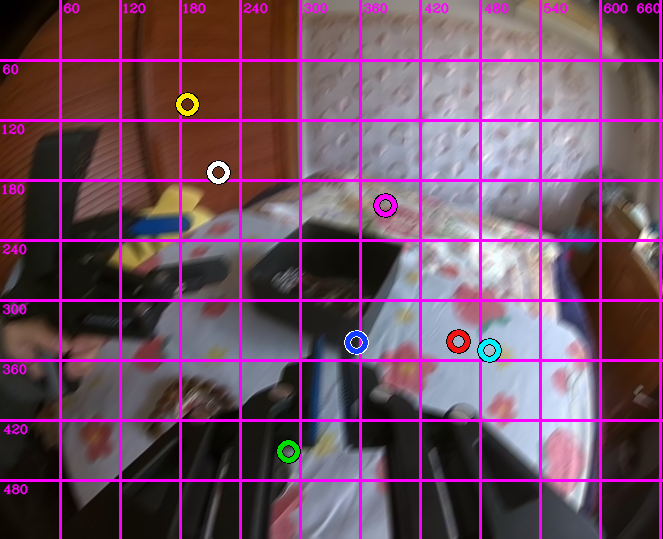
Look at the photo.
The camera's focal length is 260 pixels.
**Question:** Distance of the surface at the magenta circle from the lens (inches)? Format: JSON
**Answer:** {"answer_in": 45.6}

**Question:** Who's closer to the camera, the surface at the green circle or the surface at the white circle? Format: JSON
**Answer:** {"answer": "surface at the green circle"}

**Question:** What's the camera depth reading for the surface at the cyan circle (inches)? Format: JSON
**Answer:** {"answer_in": 9.2}

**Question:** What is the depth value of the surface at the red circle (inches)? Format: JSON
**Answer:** {"answer_in": 9.7}

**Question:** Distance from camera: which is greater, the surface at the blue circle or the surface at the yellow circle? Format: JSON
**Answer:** {"answer": "surface at the yellow circle"}

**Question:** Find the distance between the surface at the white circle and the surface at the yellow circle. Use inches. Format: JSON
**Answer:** {"answer_in": 13.5}

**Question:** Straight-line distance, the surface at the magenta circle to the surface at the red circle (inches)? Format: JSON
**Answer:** {"answer_in": 39.8}

